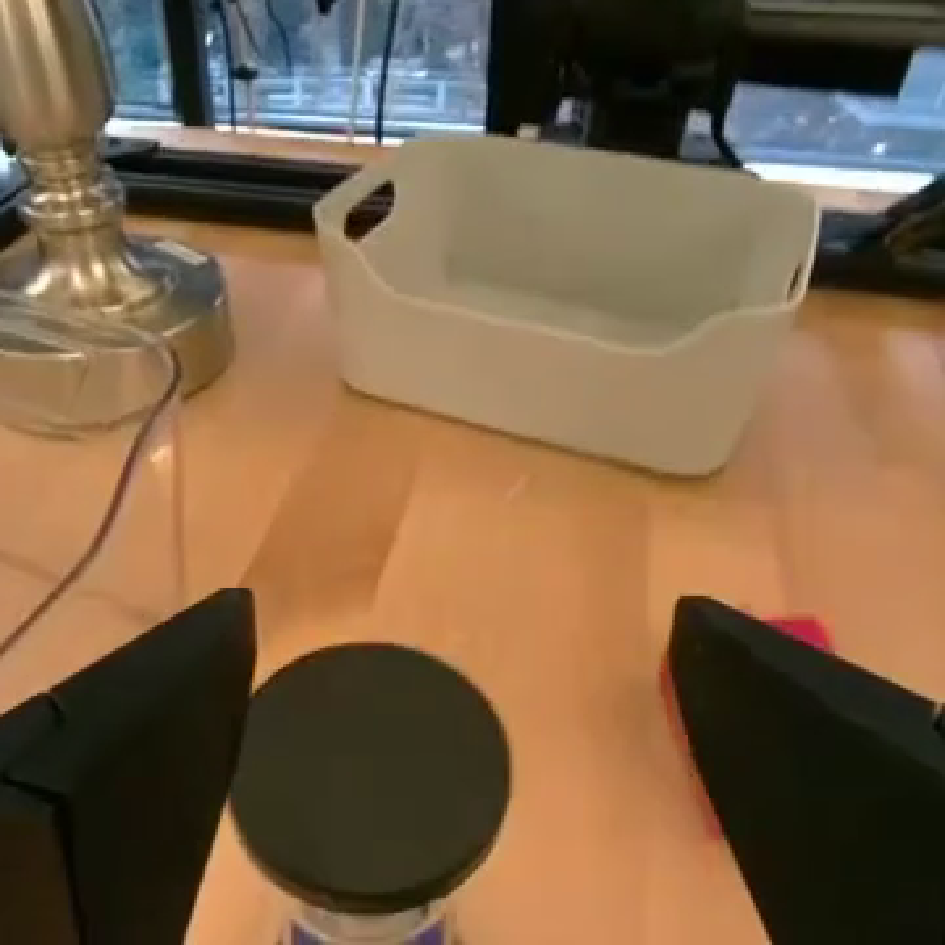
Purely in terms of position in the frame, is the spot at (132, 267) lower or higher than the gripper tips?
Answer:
In the frame, the spot at (132, 267) appears higher than the gripper tips.
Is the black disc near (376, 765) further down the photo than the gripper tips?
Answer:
Yes.
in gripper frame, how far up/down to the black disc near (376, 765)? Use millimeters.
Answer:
The gripper should go 34 mm down.
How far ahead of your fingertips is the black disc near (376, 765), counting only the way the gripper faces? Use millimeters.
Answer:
Looks like 16 mm.
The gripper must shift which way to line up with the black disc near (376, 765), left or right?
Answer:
Should be left.
